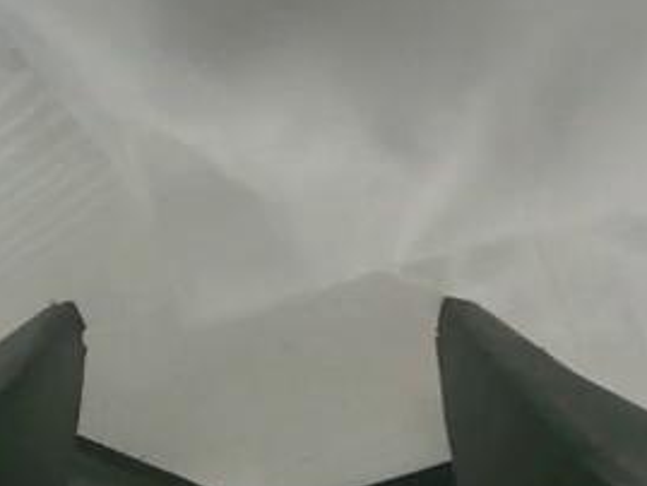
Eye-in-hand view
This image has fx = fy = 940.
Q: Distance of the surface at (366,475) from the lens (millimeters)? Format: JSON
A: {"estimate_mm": 337}
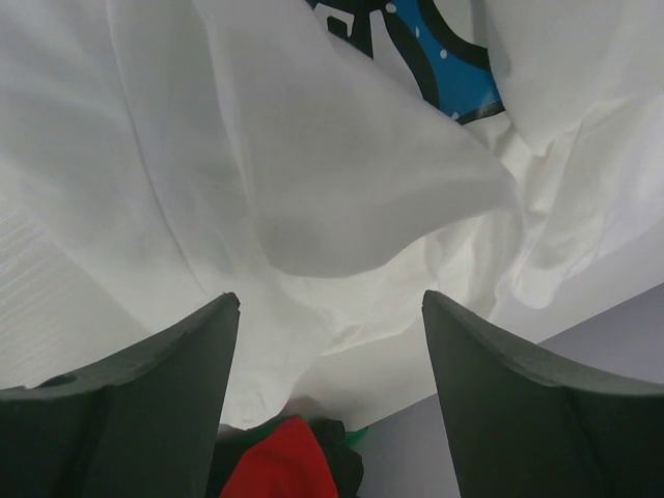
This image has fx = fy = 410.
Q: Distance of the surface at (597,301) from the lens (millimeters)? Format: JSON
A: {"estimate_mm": 391}
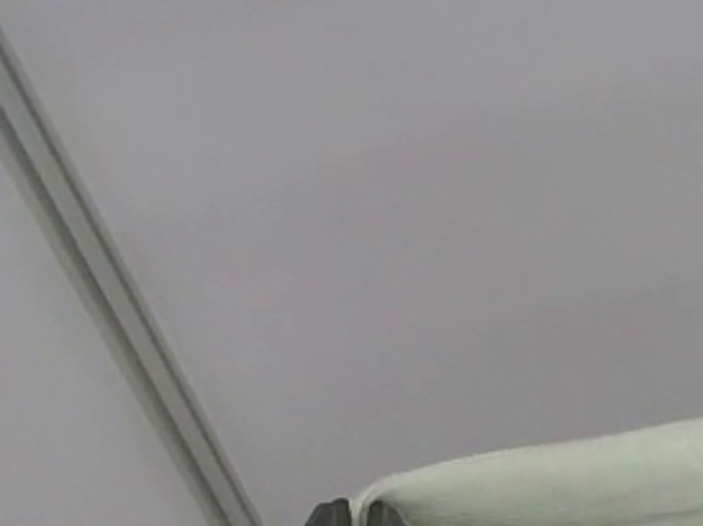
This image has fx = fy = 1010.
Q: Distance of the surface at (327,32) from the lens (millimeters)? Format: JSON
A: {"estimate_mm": 640}
